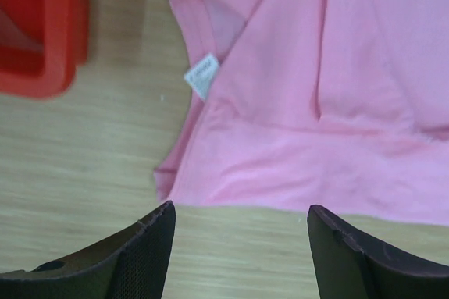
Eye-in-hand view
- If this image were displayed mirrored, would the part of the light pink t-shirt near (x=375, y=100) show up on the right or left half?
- left
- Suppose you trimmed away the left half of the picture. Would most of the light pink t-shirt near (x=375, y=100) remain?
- yes
